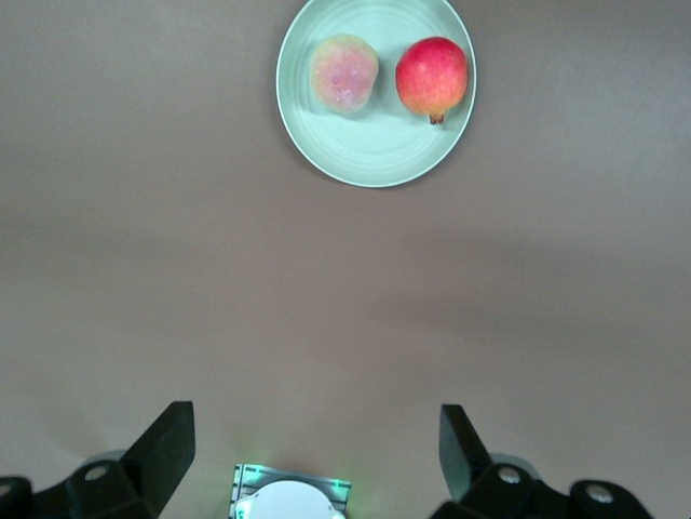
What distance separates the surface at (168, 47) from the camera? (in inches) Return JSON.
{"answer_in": 19.1}
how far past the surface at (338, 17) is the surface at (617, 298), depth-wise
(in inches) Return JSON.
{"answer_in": 4.0}
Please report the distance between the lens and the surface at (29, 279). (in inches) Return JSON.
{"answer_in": 23.1}
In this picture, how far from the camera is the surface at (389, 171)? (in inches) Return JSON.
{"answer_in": 20.2}
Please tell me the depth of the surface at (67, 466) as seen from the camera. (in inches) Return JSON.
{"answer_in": 27.3}
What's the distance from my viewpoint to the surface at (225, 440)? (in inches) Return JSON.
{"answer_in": 26.2}
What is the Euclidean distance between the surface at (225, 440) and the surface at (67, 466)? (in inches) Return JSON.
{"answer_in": 11.0}
